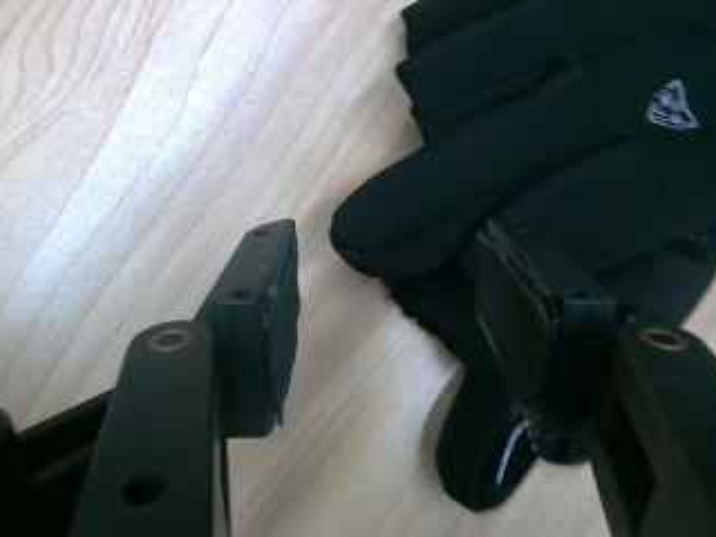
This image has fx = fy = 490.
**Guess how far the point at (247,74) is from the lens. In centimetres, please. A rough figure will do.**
15

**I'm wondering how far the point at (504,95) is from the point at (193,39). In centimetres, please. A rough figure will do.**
10

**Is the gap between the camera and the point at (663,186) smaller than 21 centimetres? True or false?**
true

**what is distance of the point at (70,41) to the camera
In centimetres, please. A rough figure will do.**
15

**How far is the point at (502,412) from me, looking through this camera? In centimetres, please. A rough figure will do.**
13

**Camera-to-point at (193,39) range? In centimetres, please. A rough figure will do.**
15

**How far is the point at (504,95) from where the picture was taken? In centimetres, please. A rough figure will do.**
14

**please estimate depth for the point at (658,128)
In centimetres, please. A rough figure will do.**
14

